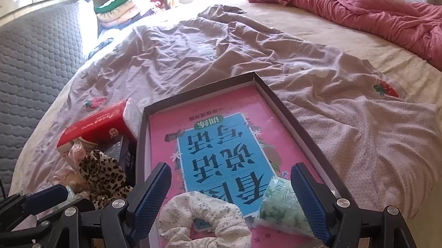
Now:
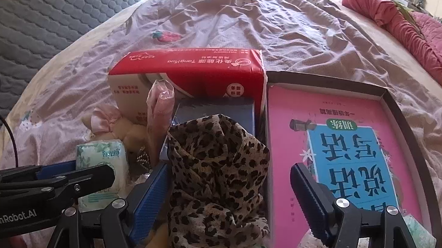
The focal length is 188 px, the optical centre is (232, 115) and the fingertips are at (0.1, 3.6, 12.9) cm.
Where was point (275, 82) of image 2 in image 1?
[153, 112]
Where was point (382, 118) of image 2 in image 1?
[256, 99]
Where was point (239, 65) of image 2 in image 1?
[112, 116]
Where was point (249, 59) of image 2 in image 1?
[119, 109]
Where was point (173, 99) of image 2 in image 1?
[82, 150]
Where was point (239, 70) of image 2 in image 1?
[110, 120]
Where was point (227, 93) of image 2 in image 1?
[111, 135]
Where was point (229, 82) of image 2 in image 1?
[109, 129]
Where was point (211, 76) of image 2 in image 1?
[99, 129]
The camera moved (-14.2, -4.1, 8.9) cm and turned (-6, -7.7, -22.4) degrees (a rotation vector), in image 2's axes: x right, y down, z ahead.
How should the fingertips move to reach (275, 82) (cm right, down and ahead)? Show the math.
Same point in image 1: (153, 112)
Lens distortion: too large to triangulate
Depth by eye: about 25.2 cm
Right of the camera: about 5.9 cm
Down from the camera: about -4.6 cm
From the fingertips = (right, down, depth) - fingertips = (5.9, -4.6, 25.2) - (0.1, 3.6, 12.9) = (5.8, -8.2, 12.3) cm
Between the fingers? no
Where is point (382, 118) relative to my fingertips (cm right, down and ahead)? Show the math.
Same point in image 1: (256, 99)
Lens distortion: too large to triangulate
Depth by eye: about 22.8 cm
Right of the camera: about 24.0 cm
Down from the camera: about 0.6 cm
From the fingertips = (right, down, depth) - fingertips = (24.0, 0.6, 22.8) - (0.1, 3.6, 12.9) = (23.9, -3.0, 9.9) cm
Between the fingers? no
